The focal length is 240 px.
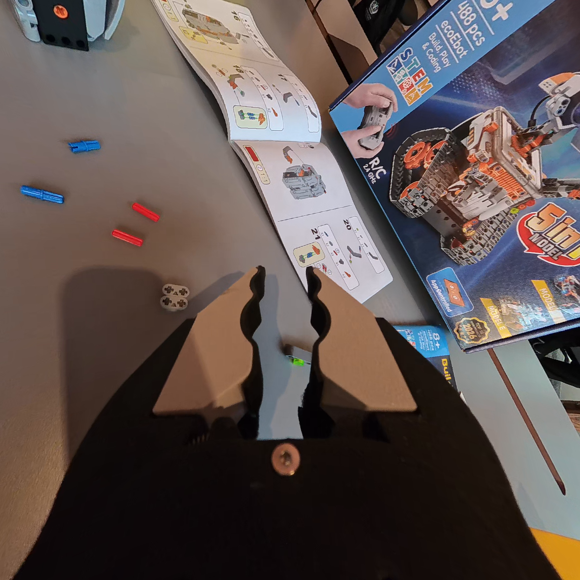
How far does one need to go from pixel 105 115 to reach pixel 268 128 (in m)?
0.130

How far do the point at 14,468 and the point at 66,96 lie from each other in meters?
0.207

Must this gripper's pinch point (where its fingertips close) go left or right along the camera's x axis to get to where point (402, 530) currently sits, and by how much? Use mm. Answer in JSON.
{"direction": "right", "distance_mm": 21}

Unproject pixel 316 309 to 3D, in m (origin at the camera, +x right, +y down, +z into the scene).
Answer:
(0.012, 0.009, 0.106)

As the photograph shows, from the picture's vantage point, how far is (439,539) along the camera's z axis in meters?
0.040

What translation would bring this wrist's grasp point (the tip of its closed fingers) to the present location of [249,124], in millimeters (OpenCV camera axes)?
(-35, -136, 67)

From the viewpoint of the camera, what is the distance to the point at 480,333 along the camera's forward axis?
10.31 inches

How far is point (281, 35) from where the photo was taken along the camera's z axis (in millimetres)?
319

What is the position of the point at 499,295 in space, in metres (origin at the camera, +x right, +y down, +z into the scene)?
(0.213, 0.005, 0.247)

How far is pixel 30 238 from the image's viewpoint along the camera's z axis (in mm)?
125

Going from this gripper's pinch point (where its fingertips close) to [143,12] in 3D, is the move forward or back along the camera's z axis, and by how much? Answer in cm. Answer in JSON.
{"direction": "forward", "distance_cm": 5.7}

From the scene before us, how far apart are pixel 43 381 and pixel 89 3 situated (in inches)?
8.87

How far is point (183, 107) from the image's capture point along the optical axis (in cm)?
20.2

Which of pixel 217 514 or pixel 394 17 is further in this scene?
pixel 394 17

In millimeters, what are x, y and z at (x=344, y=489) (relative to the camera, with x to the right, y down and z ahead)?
(10, 38, 46)

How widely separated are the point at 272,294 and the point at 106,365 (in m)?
0.111

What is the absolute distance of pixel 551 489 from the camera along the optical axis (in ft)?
1.094

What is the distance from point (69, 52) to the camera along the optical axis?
16.5 cm

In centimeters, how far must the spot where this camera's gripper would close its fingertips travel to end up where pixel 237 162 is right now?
12.5

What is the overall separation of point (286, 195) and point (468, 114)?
18.6 cm

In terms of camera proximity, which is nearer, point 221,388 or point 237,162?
point 221,388

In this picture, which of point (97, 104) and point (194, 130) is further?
point (194, 130)

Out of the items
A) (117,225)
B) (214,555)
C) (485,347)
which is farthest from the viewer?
(485,347)

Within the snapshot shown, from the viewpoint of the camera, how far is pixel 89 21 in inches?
6.28

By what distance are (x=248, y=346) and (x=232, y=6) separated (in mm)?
399

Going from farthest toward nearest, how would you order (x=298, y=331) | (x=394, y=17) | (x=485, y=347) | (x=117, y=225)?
1. (x=394, y=17)
2. (x=485, y=347)
3. (x=298, y=331)
4. (x=117, y=225)

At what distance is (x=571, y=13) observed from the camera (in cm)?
18.9
